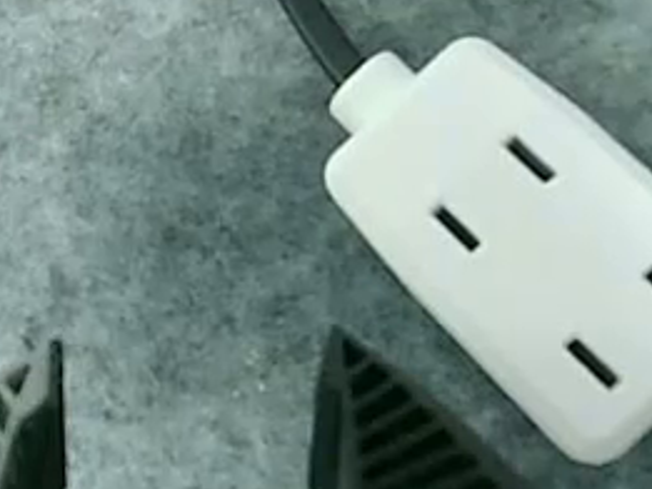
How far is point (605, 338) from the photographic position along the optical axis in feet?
0.435

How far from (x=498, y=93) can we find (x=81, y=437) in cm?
7.7

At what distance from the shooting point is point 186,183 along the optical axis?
0.163 m

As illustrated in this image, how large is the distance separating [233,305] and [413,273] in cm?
3.4

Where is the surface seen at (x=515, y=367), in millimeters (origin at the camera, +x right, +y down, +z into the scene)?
(22, 14, 135)

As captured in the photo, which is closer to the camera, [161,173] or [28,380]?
[28,380]

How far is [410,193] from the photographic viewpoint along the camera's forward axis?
0.453 ft

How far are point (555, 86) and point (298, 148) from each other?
0.118 feet

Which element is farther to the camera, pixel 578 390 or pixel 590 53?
pixel 590 53

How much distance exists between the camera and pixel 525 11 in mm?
158

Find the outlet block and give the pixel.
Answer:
[553, 250]

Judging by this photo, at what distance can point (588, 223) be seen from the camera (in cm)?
13.4

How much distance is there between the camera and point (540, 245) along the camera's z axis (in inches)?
5.31

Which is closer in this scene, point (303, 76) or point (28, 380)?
point (28, 380)

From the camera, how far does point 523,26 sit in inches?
6.22

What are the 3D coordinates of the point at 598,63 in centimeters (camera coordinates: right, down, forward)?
(3.6, -2.4, 15.7)

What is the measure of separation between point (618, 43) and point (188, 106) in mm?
60

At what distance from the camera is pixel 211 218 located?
0.162 metres
